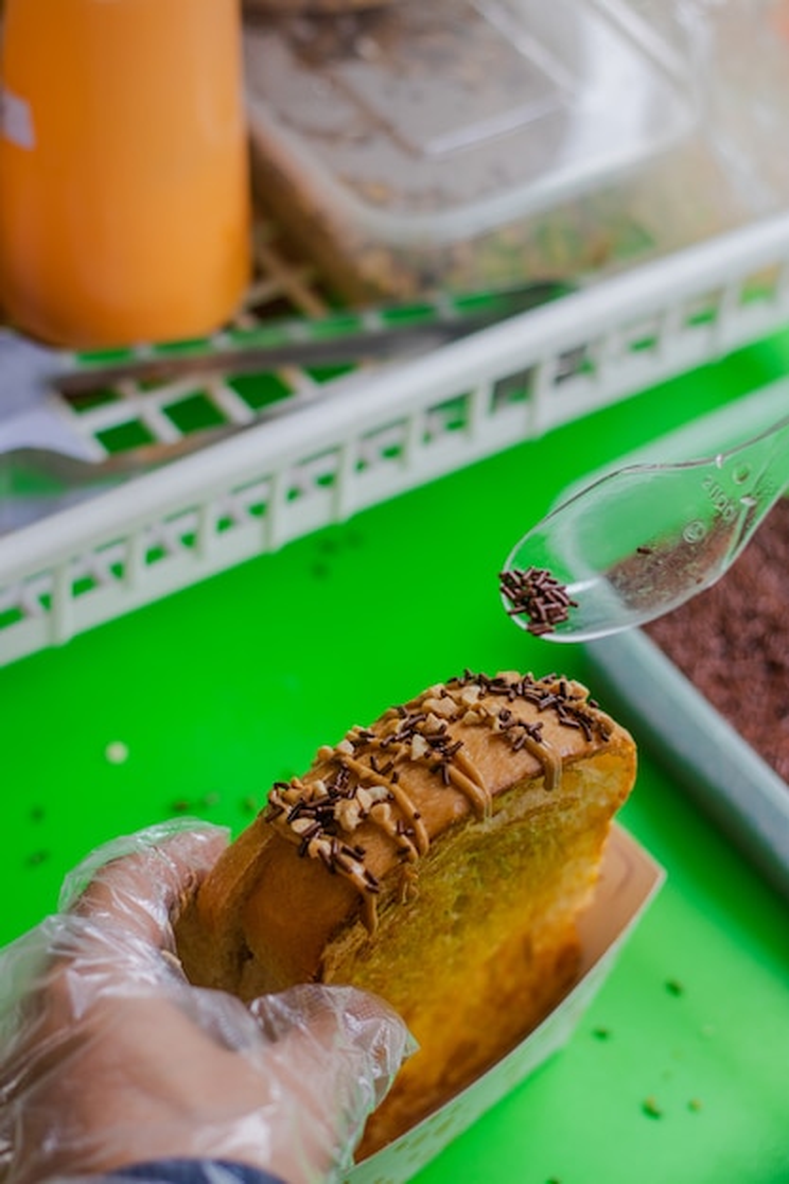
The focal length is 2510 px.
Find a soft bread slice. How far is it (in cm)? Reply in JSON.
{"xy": [428, 874], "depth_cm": 59.3}
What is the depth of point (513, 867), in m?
0.627
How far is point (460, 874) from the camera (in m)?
0.609
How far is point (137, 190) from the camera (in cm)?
79.6
